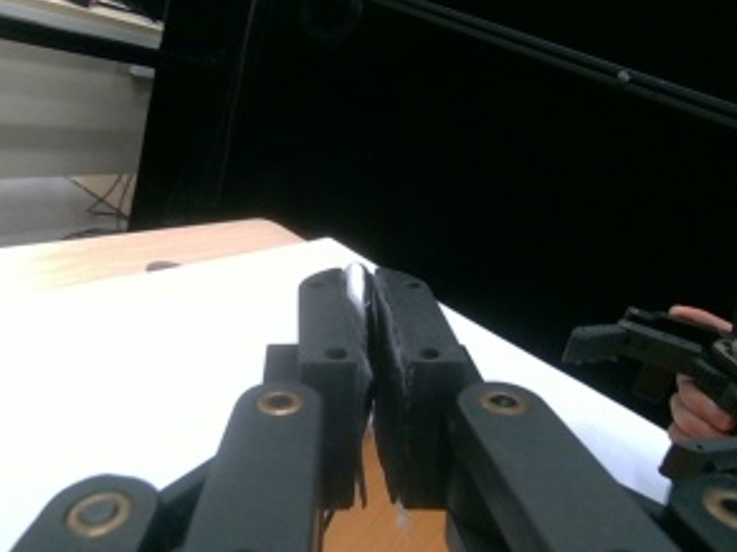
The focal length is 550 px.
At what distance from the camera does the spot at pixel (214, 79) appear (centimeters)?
roughly 132.6 cm
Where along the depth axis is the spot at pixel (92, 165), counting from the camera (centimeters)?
roughly 156.1 cm
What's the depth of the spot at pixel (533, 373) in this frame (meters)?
roughly 0.583 m
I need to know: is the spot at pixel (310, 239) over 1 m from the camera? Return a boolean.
true
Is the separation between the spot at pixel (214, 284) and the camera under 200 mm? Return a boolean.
false
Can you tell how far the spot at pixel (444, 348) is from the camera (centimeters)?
roughly 8.2 cm
